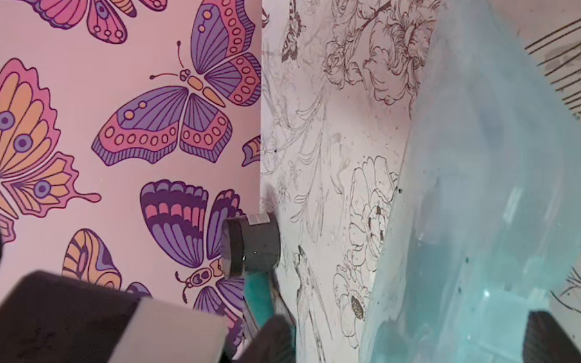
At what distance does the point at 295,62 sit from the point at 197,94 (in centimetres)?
26.0

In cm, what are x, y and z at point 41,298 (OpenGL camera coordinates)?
(-5.0, -2.1, -11.5)

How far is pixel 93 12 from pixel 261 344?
65.5 centimetres

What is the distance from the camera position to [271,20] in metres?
0.572

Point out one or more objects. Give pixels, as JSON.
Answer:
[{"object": "teal see-through lid", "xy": [477, 197]}]

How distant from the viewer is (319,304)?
473 millimetres

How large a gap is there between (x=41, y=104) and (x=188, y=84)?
0.573 ft

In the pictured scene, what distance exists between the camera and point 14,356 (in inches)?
4.23

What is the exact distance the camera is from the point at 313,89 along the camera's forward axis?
443 mm

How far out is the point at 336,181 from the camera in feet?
1.333

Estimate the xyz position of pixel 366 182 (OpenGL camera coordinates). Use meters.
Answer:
(0.061, 0.000, -0.348)

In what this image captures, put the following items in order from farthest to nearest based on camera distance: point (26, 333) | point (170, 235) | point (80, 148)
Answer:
point (170, 235) → point (80, 148) → point (26, 333)

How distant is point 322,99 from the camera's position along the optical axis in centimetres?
42.5

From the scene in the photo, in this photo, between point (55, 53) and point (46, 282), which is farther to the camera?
point (55, 53)

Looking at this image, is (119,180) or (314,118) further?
(119,180)

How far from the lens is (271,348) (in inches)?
3.69

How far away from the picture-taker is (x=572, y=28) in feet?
0.489

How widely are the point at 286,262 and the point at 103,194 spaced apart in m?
0.299
